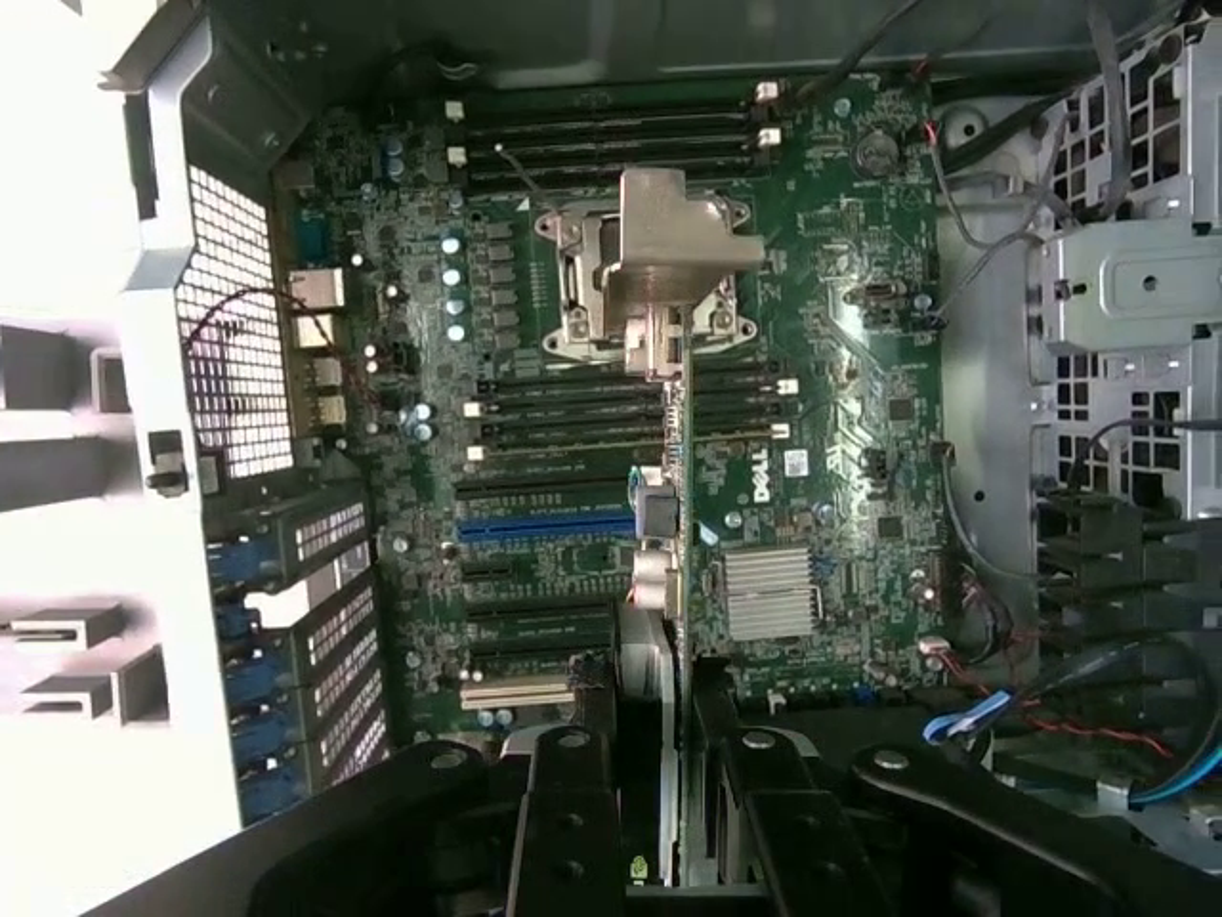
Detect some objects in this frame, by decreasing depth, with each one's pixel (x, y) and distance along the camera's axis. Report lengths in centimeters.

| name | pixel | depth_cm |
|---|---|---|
| black RAM slot | [552, 604] | 37.4 |
| silver heat sink | [770, 593] | 37.0 |
| green motherboard | [501, 465] | 36.7 |
| blue PCI slot | [610, 522] | 36.6 |
| black RAM slot | [615, 434] | 36.6 |
| black RAM slot | [602, 381] | 36.4 |
| black RAM slot | [569, 400] | 36.3 |
| black RAM slot | [468, 490] | 36.1 |
| black RAM slot | [541, 421] | 36.1 |
| black RAM slot | [697, 169] | 35.6 |
| black RAM slot | [573, 149] | 35.4 |
| black RAM slot | [495, 127] | 35.1 |
| blue PCI slot | [264, 795] | 25.6 |
| blue PCI slot | [258, 738] | 25.4 |
| blue PCI slot | [249, 682] | 25.2 |

